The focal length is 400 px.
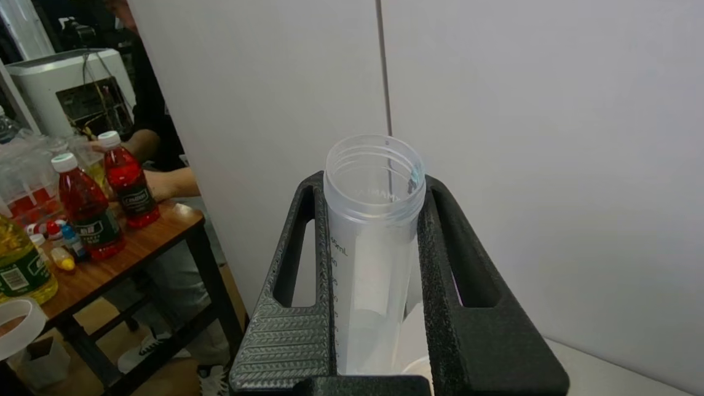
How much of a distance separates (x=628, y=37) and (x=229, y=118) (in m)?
0.48

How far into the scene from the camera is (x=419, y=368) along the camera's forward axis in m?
0.33

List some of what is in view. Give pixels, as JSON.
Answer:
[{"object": "empty clear plastic tube", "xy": [372, 224]}]

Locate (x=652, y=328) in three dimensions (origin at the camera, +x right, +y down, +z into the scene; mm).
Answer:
(265, 115, 357)

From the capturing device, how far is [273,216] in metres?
0.65

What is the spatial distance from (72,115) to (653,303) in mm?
2795

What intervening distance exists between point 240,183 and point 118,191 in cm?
27.8

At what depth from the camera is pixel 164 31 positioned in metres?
0.55

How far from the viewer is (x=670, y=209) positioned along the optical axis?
0.30 metres

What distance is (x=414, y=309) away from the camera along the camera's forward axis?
485 mm

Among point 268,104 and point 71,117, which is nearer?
point 268,104

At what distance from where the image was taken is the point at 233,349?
1044mm

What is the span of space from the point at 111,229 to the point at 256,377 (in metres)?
0.75

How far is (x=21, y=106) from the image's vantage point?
2058 mm

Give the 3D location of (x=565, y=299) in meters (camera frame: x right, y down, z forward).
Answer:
(0.209, 0.100, 0.395)

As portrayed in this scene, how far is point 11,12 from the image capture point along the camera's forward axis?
2.39 m

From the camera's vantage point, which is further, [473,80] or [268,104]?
[268,104]

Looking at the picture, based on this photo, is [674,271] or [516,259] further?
[516,259]
